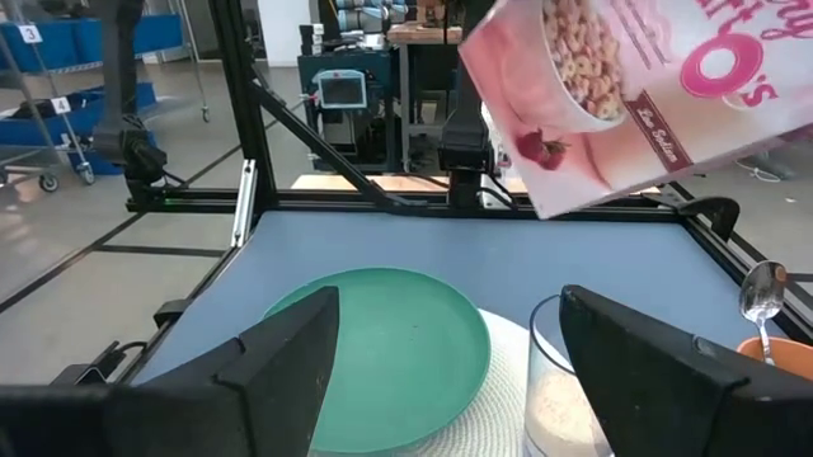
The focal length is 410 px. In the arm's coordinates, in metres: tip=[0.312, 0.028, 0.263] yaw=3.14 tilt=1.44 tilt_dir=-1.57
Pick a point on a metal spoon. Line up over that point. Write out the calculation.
Metal spoon: pixel (761, 291)
Where the gripper would land: below the image
Error right in the image ≈ 0.258 m
Error up in the image ≈ 0.162 m
Image right, in the arm's axes = (cos(yaw), sin(yaw)) = (cos(3.14), sin(3.14)) = (-1.000, 0.002)
Image up, in the arm's axes = (-sin(yaw), cos(yaw)) = (-0.002, -1.000)
Move = error right × image right + error up × image up = 0.258 × (-1.000, 0.002) + 0.162 × (-0.002, -1.000) = (-0.258, -0.161) m
Target = tip + move = (0.312, 0.028) + (-0.258, -0.161) = (0.054, -0.133) m
Length of the move = √((-0.258)² + (-0.161)²) = 0.304 m
Lined up to begin with (within 0.02 m)? 0.304 ≥ 0.02, so no
